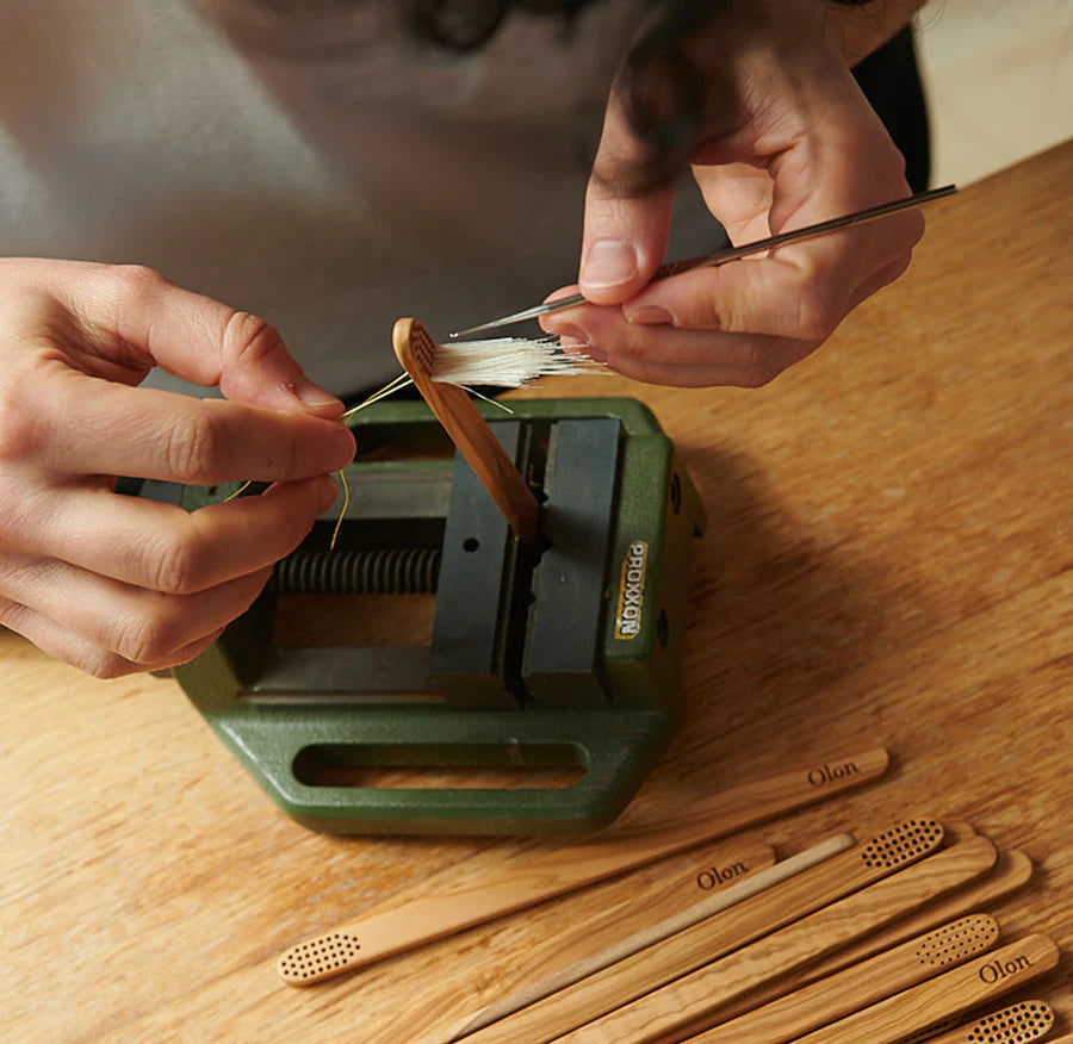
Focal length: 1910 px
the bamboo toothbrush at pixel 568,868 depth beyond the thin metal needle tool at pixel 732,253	8.2 cm
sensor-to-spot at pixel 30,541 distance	50.0 cm
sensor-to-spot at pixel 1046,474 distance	59.6 cm
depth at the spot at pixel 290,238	63.9 cm
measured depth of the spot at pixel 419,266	66.1 cm
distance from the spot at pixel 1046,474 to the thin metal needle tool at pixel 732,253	17.5 cm
